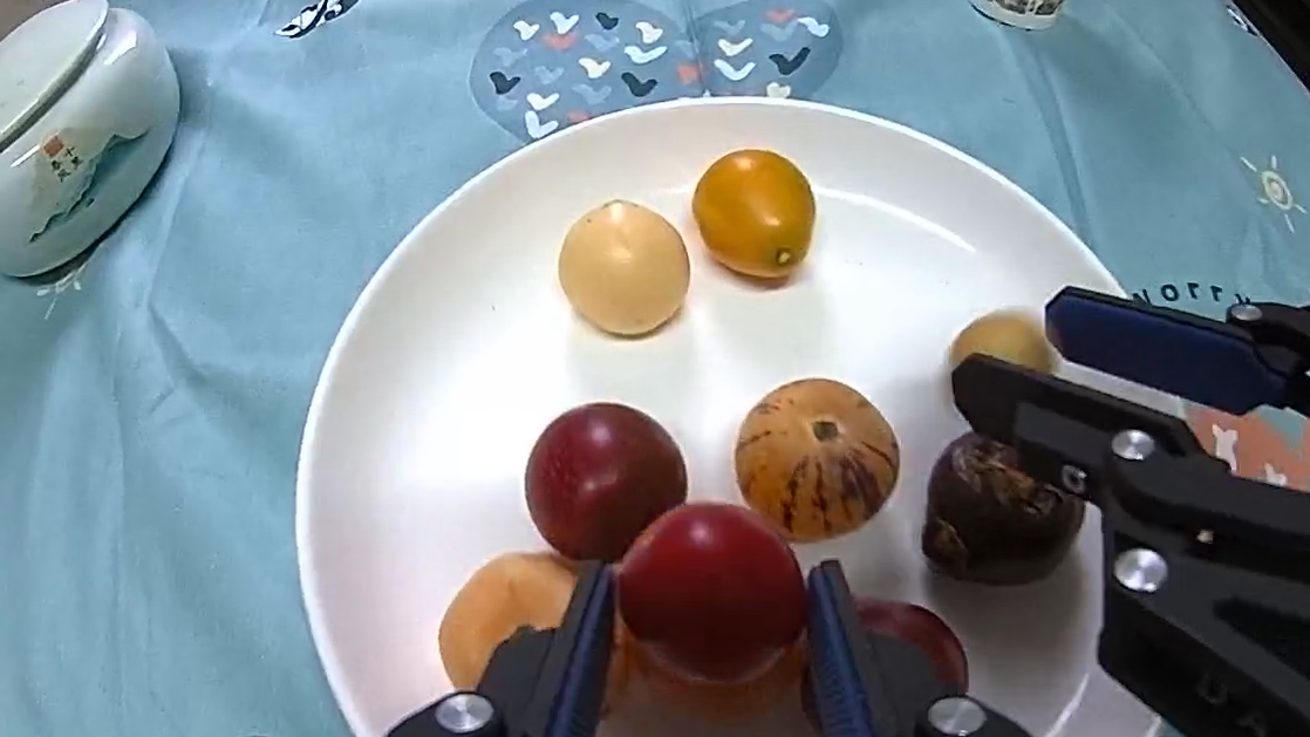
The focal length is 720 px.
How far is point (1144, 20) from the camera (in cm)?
34.3
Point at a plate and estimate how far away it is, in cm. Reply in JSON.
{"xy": [380, 403], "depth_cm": 18.5}
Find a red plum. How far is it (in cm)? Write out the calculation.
Location: (714, 602)
Endpoints: (658, 653), (772, 531)
Size in the image = sqrt((772 - 658)**2 + (653 - 531)**2) = 167 px
True size ~ 2.7 cm
Distance from the camera = focal length * true size / size in the image = 720 * 2.7 / 167 = 11.6 cm
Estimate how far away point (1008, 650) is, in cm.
18.1
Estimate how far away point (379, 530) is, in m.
0.173
